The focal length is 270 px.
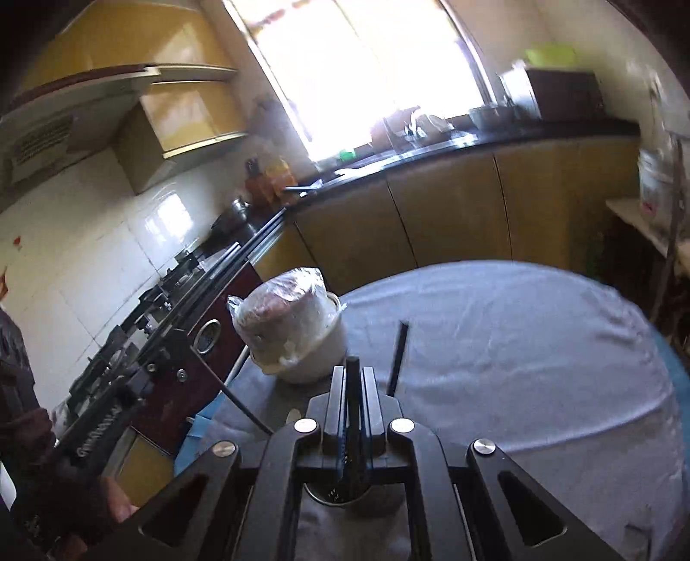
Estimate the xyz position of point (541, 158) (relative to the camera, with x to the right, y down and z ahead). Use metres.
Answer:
(0.717, -0.541, 0.681)

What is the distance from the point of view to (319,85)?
1154mm

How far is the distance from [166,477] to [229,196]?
156.0 centimetres

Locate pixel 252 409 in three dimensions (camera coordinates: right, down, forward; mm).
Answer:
(-182, 199, 448)

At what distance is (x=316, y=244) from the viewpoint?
1122mm

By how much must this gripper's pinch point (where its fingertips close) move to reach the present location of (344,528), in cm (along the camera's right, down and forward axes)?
(-0.7, 22.6, 9.8)

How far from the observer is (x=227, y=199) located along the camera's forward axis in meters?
1.457

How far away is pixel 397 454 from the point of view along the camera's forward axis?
2.80 inches

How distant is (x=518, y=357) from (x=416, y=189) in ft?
2.535

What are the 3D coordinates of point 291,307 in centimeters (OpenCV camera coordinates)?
(-8.4, 0.6, 37.8)

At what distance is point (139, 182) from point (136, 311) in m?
0.590

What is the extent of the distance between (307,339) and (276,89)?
157.1 cm

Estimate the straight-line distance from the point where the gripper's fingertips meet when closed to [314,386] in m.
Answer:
0.334

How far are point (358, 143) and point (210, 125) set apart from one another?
0.856 metres

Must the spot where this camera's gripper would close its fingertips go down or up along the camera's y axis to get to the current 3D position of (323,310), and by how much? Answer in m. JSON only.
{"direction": "up", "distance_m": 0.026}

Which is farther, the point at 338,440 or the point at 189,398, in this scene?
the point at 189,398

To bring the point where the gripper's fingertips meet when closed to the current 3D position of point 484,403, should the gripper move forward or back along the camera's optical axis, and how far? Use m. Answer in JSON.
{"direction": "forward", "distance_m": 0.158}

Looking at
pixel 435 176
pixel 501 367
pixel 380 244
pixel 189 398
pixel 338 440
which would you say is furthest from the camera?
pixel 380 244

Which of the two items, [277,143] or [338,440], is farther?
[277,143]

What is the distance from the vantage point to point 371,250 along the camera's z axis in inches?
43.14

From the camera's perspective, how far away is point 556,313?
12.75 inches

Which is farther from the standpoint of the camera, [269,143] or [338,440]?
[269,143]

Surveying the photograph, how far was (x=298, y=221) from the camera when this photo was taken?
107.2cm

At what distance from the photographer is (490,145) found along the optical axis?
2.394 feet

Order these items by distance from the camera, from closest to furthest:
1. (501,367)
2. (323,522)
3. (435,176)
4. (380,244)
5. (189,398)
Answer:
(323,522) → (501,367) → (189,398) → (435,176) → (380,244)

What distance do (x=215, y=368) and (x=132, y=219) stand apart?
0.895 m

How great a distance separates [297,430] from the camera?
7.7 cm
